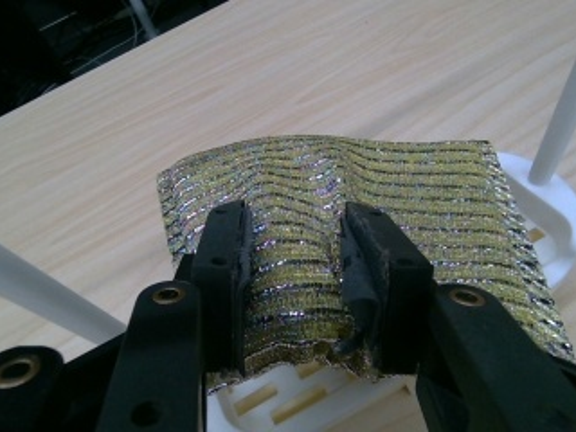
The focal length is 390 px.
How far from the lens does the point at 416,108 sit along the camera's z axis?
0.23 m

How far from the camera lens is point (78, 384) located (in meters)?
0.06

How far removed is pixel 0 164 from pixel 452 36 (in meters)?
0.34

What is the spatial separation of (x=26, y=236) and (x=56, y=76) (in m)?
1.17

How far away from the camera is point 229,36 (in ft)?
1.02

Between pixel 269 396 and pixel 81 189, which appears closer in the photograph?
pixel 269 396

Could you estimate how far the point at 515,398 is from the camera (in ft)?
0.17

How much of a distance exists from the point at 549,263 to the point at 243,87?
20.7 centimetres

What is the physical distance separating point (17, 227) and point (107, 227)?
7.0cm

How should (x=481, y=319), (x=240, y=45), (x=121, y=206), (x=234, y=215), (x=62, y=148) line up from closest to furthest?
(x=481, y=319) → (x=234, y=215) → (x=121, y=206) → (x=62, y=148) → (x=240, y=45)

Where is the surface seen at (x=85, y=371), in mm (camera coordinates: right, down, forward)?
(-34, 26, 62)

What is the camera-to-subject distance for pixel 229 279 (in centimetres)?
7.4

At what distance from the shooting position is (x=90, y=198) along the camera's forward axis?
0.24 meters

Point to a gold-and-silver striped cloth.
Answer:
(434, 213)

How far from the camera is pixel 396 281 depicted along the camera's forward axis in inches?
2.91

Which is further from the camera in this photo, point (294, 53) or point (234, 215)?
point (294, 53)

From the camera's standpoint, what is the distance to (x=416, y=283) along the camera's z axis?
0.07 metres

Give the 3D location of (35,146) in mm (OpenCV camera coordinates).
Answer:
(-195, -53, 287)
